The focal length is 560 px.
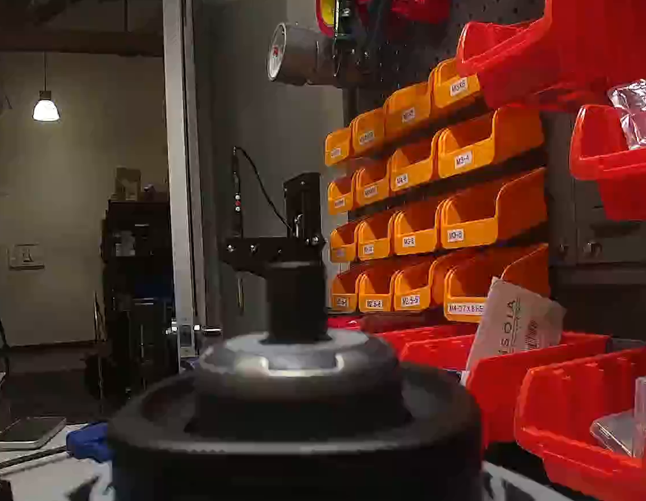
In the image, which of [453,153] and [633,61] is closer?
[633,61]

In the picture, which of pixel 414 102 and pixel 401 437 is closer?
pixel 401 437

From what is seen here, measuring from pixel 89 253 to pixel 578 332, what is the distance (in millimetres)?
4491

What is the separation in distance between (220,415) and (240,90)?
1942 millimetres

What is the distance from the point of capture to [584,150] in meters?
0.339

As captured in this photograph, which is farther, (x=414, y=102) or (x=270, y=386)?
(x=414, y=102)

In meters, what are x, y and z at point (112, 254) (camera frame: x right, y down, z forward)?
(-1.464, 0.006, 3.819)

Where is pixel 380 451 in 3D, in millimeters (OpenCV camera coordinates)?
(8, 29, 78)

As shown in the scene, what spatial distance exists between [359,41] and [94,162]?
434.8 cm

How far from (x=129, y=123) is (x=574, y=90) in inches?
187.01

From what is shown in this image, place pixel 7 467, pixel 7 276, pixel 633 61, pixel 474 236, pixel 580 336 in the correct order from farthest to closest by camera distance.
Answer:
pixel 7 276
pixel 7 467
pixel 474 236
pixel 580 336
pixel 633 61

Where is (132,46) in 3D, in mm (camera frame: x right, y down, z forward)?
(-1558, -1705, 4566)

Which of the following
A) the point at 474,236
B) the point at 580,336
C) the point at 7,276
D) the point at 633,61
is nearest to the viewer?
the point at 633,61

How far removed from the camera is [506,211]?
0.538 metres

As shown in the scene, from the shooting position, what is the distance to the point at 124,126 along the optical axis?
15.323 ft

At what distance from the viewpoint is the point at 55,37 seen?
14.040ft

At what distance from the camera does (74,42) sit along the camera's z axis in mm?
4345

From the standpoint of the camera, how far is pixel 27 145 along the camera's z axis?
4357mm

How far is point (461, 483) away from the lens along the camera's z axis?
0.084 meters

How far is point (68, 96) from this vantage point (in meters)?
4.514

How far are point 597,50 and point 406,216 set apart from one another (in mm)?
351

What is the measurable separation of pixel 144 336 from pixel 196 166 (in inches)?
28.95

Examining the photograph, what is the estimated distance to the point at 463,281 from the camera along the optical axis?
1.986 ft
